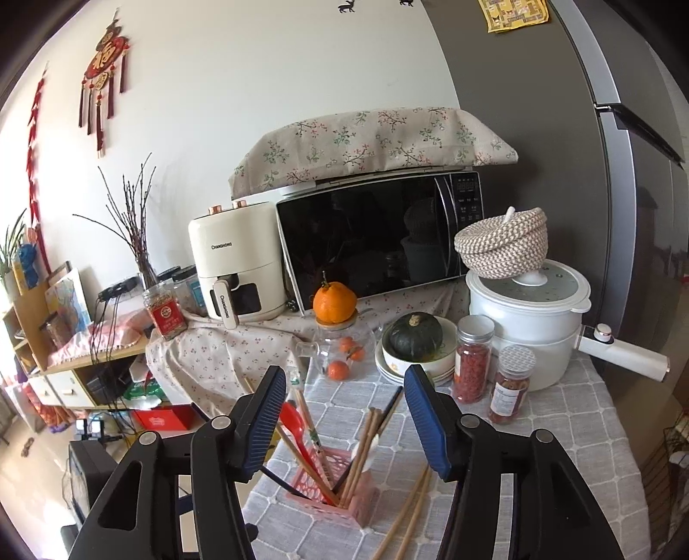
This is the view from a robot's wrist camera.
**Question:** Tell me if the pumpkin located at (415, 334) is farther away than the microwave located at (379, 241).
**Answer:** no

**Question:** Tell me if the loose chopsticks located at (414, 520) is farther away than the white cooker located at (529, 323).
**Answer:** no

**Question:** Tell me if pixel (213, 446) is farther away than pixel (183, 315).
**Answer:** no

**Question:** Tell me if pixel (168, 108) is farther away than pixel (311, 227).
**Answer:** yes

